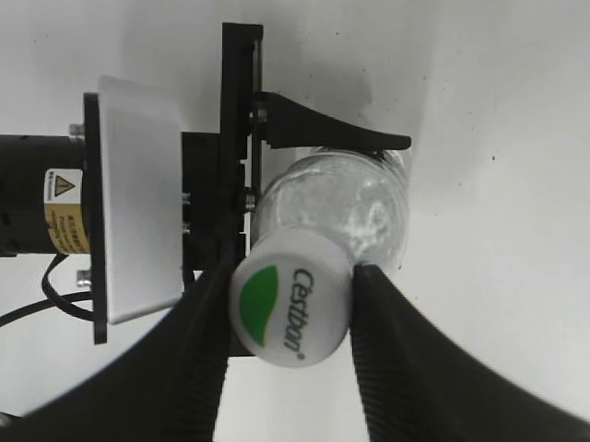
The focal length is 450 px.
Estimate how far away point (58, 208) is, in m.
0.190
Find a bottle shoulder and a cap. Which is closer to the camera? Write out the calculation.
Bottle shoulder: at (341, 197), depth: about 16.8 cm
Cap: at (290, 308), depth: about 10.8 cm
Compare the depths: 10.8 < 16.8
Answer: cap
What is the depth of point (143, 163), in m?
0.127
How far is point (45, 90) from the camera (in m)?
0.310
